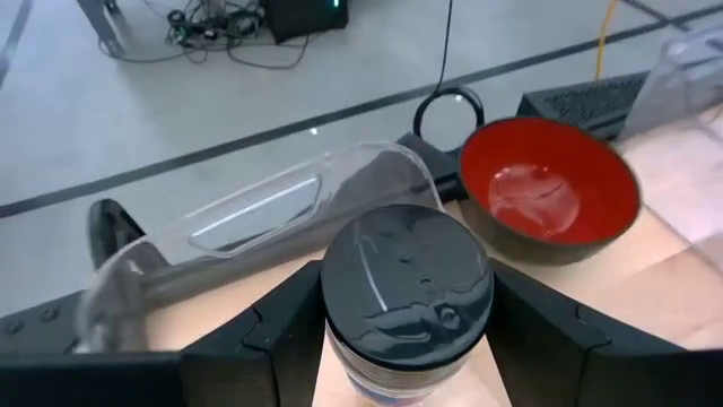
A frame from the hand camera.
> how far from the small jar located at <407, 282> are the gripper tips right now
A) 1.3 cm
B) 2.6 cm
B
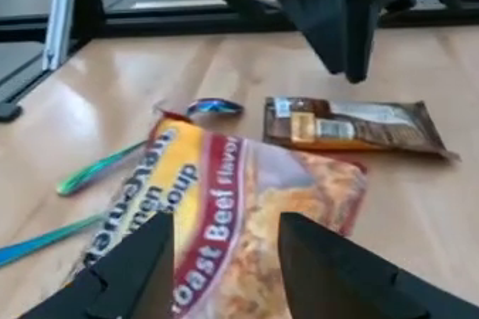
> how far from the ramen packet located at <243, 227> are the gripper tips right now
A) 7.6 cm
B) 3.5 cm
A
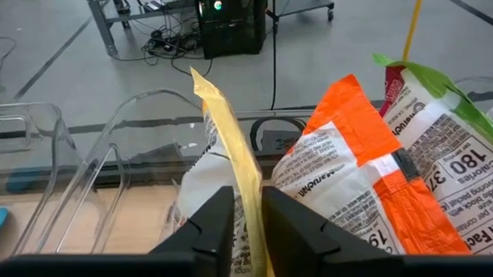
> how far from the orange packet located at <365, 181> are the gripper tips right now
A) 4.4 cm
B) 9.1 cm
A
